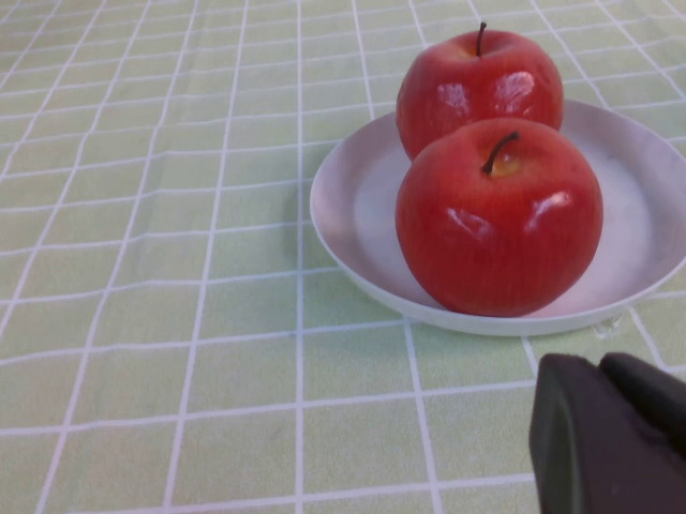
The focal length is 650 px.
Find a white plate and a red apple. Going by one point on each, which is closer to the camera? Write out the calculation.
White plate: at (639, 170), depth: about 33.4 cm
Red apple: at (498, 208), depth: about 23.2 cm
Compare the depths: 23.2 < 33.4
Closer: red apple
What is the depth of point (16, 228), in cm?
36.9
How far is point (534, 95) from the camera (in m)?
0.287
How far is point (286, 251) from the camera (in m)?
0.328
